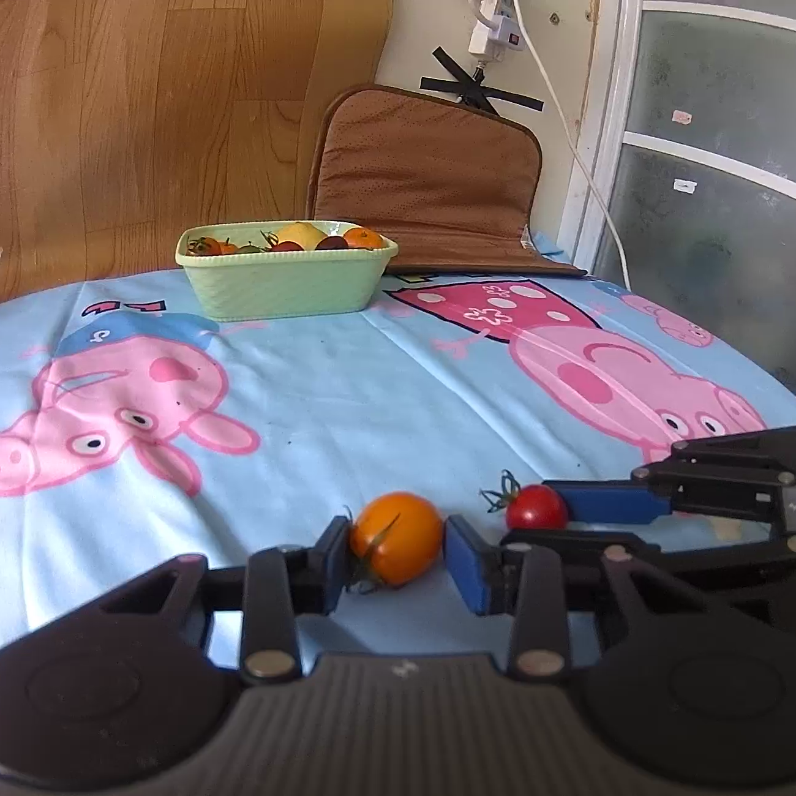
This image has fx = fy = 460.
1. If the red tomato seen at (534, 507) and the orange tomato seen at (398, 534) traded places in a tray, with the red tomato seen at (534, 507) moving to where the orange tomato seen at (398, 534) is, which way in the image would the red tomato seen at (534, 507) move, left or right?
left
2. After swapping the red tomato seen at (534, 507) with the orange tomato seen at (398, 534), is the orange tomato seen at (398, 534) on the right or left side of the red tomato seen at (534, 507), as seen by the camera?
right
